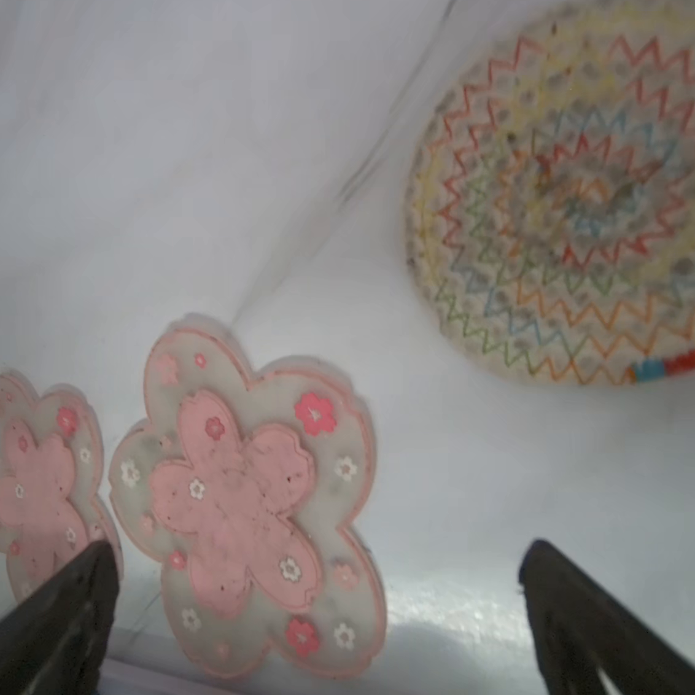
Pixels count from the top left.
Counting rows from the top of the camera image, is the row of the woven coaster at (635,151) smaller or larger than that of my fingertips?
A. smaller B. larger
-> A
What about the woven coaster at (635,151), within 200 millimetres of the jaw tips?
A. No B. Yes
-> B
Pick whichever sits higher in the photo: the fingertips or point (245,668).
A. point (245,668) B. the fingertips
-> B
